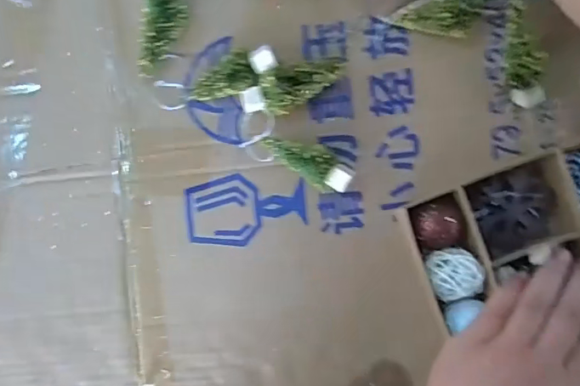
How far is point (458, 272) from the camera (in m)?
0.345
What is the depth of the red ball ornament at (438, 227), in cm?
36.6
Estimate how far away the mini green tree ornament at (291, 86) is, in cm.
37.2
